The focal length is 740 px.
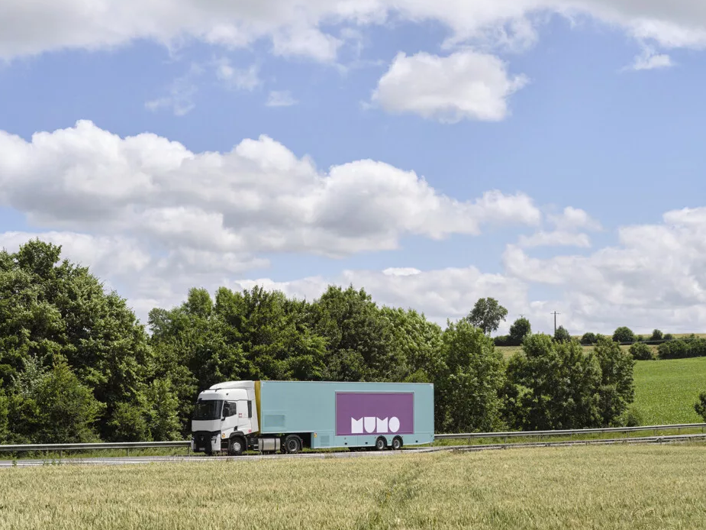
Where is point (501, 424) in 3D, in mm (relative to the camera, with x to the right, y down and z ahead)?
(14085, 15085, 69701)

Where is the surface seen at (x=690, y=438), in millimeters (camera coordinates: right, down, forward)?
(24560, 12661, 53448)

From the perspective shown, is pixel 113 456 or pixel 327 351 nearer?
pixel 113 456

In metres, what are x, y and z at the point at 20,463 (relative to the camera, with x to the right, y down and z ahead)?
(-14.66, 8.75, 32.63)

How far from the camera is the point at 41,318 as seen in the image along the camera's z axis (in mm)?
48972

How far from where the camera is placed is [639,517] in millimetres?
9929

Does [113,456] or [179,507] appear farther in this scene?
[113,456]

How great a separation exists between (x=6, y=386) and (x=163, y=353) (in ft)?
40.9

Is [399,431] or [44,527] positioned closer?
[44,527]

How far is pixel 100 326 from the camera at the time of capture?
5138cm

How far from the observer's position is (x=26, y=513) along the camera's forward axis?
11348mm

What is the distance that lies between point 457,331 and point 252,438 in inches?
1471

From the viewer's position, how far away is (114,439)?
49985 mm

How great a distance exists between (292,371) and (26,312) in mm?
22216

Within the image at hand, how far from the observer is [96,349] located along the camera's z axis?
167 feet

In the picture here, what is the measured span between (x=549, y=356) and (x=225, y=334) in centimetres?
3131

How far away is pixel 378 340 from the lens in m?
68.5

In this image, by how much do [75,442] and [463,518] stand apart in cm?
3885

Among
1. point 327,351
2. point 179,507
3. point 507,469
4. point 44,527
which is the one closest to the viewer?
point 44,527

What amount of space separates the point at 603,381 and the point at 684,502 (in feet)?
207

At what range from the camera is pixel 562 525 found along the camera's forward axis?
29.4 ft

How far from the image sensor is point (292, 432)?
40.7m

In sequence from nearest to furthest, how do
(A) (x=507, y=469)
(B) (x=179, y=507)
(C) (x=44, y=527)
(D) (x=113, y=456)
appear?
(C) (x=44, y=527)
(B) (x=179, y=507)
(A) (x=507, y=469)
(D) (x=113, y=456)
